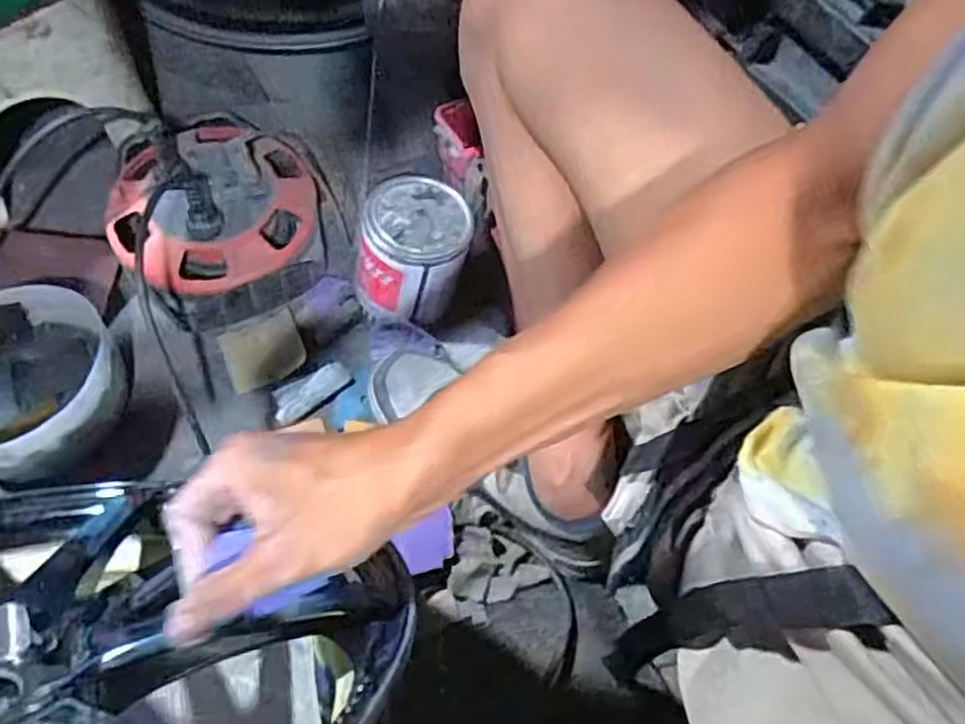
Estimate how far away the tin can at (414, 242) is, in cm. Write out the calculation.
Opposite edges: (416, 175), (416, 325)
Actual size ≈ 14.9 cm
Apparent size = 325 − 175 = 150 px
Focal length ≈ 750 px
Depth = focal length × actual size / apparent size = 750 × 14.9 / 150 = 74.5 cm
